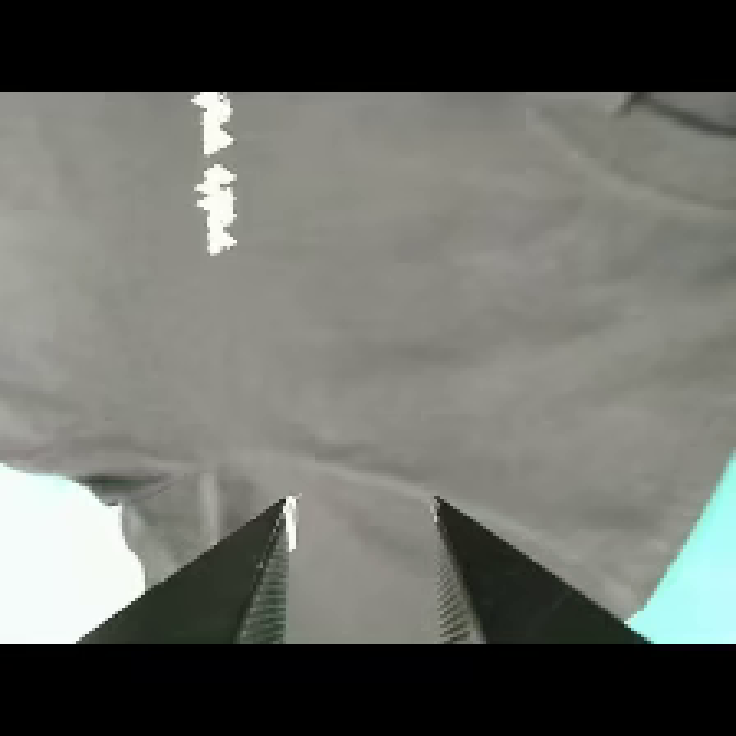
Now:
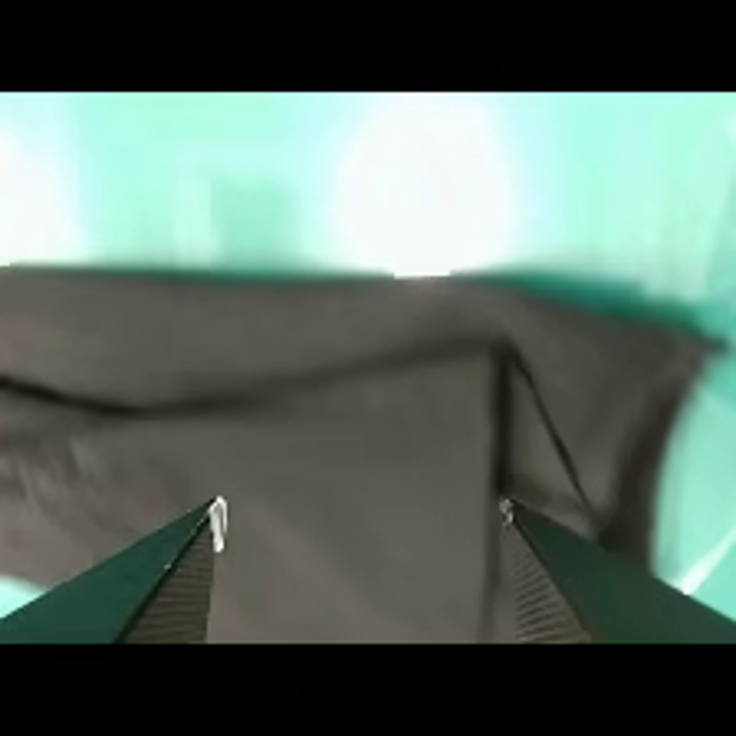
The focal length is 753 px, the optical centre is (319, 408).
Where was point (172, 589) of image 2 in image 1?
on the gripper
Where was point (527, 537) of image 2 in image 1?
on the gripper
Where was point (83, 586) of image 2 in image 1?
on the gripper
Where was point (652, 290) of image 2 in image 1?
out of view
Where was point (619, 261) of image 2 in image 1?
out of view
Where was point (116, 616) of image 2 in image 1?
on the gripper
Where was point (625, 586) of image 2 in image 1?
on the gripper
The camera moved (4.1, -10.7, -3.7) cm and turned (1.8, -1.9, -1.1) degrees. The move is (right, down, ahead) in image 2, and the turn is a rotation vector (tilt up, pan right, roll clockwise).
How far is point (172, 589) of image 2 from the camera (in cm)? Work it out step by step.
Match in image 1: it moves with the camera, so can't triangulate
Estimated depth ≈ 13.2 cm
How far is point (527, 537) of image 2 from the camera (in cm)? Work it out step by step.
Match in image 1: it moves with the camera, so can't triangulate
Estimated depth ≈ 15.6 cm
